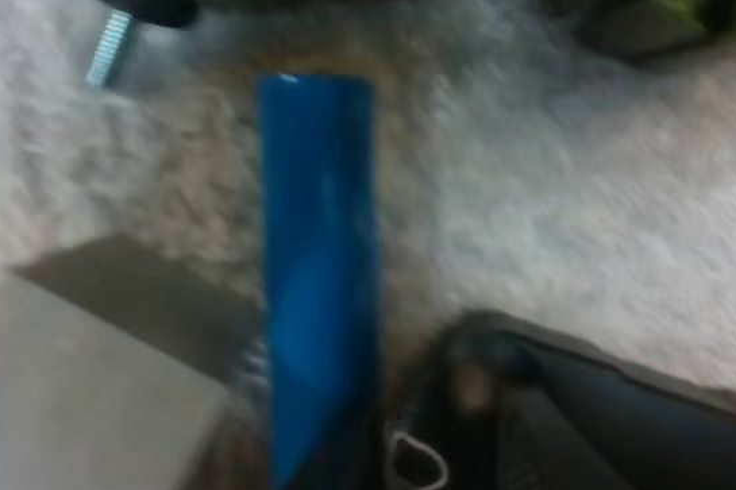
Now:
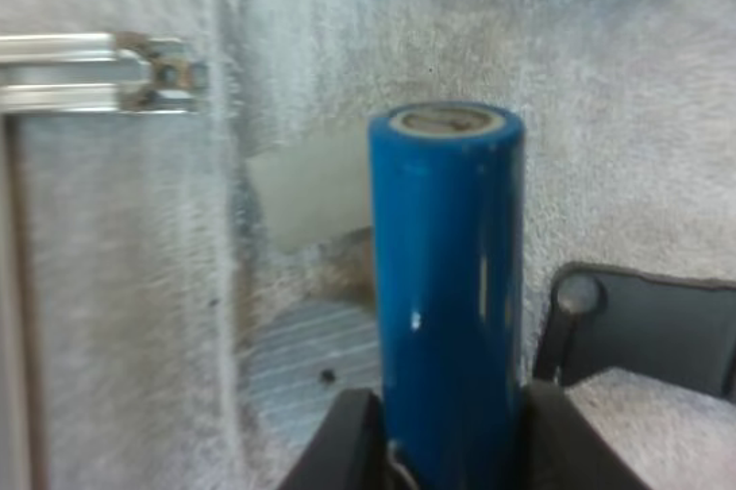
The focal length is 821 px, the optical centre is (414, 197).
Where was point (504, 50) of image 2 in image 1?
[397, 190]
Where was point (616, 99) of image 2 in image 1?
[606, 272]
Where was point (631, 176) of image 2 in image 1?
hidden
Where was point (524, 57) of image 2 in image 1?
[436, 202]
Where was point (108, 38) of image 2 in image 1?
out of view
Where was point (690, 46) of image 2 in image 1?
out of view
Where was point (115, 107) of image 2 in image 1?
out of view
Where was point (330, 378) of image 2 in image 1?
out of view
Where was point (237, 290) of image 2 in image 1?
out of view
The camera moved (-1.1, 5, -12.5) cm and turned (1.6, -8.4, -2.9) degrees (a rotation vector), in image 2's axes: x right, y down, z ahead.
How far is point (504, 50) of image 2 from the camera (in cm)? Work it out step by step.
In image 1: (397, 190)
Lens distortion: small
With the camera's turn undone = (397, 190) rotated by (-1.6, 8.4, 2.9) degrees = (518, 215)
Disparity in y = 215 - 50 = 165 px
Pixels from centre = 215 - 197 = 18 px
Depth = (focal length * move down - pixels from centre * move ahead) / disparity = (821 * 5 - 18 * (-12.5)) / 165 = (4105 - (-225)) / 165 = 4330 / 165 = 26.2 cm
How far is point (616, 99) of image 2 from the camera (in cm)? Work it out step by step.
In image 1: (606, 272)
Lens distortion: small
With the camera's turn undone = (606, 272) rotated by (-1.6, 8.4, 2.9) degrees = (734, 313)
Disparity in y = 313 - 99 = 214 px
Pixels from centre = 313 - 197 = 116 px
Depth = (focal length * move down - pixels from centre * move ahead) / disparity = (821 * 5 - 116 * (-12.5)) / 214 = (4105 - (-1450)) / 214 = 5555 / 214 = 26.0 cm
